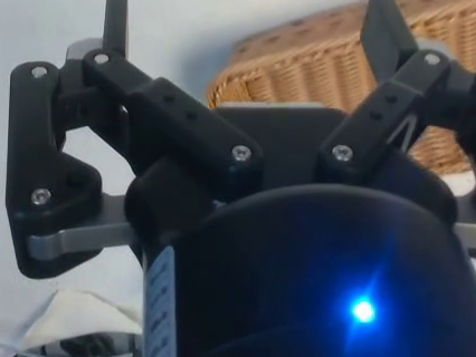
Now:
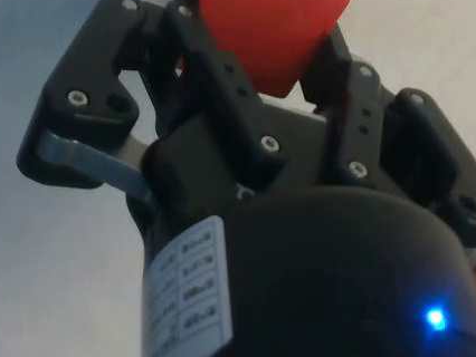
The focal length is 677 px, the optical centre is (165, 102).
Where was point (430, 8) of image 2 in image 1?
out of view
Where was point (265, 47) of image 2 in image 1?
out of view
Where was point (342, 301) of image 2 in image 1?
on the gripper
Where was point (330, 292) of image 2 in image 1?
on the gripper
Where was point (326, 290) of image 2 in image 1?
on the gripper
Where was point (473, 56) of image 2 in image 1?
out of view
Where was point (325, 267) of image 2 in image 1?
on the gripper
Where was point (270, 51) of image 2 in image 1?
out of view
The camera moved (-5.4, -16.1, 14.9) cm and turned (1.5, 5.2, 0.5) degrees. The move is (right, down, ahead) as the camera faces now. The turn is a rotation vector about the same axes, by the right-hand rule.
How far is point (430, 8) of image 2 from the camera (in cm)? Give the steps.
Same point in image 1: out of view, so can't triangulate
Depth ≈ 29.6 cm
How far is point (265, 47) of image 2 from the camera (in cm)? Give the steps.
Same point in image 1: out of view, so can't triangulate
Depth ≈ 22.8 cm
